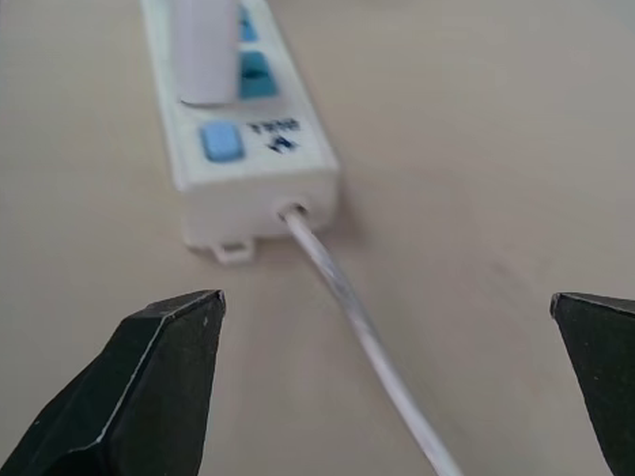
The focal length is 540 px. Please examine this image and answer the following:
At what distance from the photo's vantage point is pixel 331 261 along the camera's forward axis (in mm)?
206

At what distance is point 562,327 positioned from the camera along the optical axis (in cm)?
10.0

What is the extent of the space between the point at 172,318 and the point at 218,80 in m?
0.153

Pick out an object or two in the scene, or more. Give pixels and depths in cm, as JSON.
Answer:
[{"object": "charger", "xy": [206, 18], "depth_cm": 19.6}]

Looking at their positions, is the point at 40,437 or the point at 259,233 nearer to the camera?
the point at 40,437

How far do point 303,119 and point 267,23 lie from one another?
7.8 cm

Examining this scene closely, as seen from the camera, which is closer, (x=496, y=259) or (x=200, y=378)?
(x=200, y=378)

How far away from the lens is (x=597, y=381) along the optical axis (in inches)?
3.32

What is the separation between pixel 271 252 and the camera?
8.90 inches

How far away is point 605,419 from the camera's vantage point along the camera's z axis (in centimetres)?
8.1

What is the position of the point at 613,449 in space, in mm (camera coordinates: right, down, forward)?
(45, 32, 78)

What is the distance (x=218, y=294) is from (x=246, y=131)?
12.2cm

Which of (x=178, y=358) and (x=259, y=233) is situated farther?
(x=259, y=233)

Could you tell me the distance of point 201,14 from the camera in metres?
0.195

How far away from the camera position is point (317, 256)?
20.7 cm

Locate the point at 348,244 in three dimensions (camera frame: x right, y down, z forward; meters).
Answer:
(0.014, 0.003, 0.234)

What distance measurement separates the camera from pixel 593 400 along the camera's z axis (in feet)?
0.279
